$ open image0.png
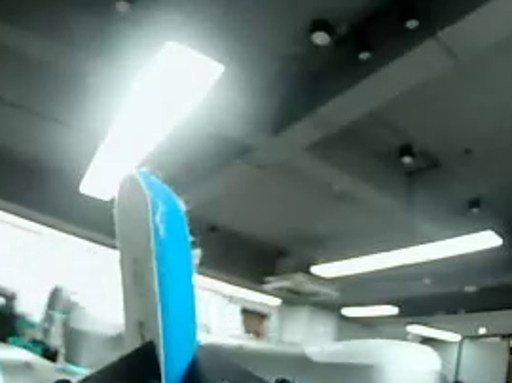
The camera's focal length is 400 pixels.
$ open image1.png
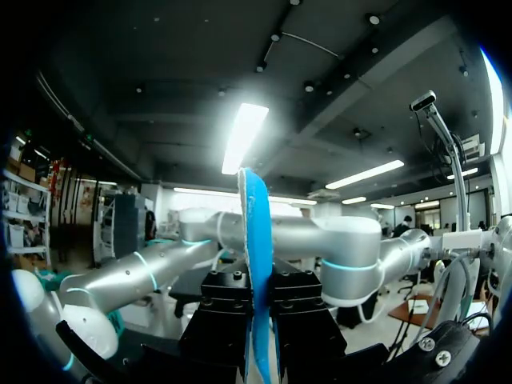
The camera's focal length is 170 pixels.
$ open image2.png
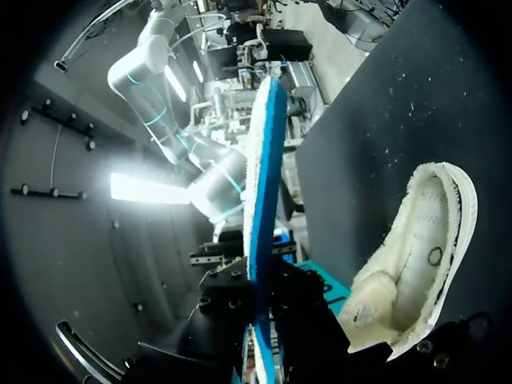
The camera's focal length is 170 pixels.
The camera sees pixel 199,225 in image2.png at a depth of 552 cm.
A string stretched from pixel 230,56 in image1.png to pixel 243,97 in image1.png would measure 78 cm.
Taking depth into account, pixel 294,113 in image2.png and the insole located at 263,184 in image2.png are 235 cm apart.
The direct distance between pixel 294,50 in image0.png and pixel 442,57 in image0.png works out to 100 cm.
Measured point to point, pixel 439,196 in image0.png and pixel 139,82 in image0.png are 298 cm apart.
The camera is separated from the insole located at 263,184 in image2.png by 7 cm.
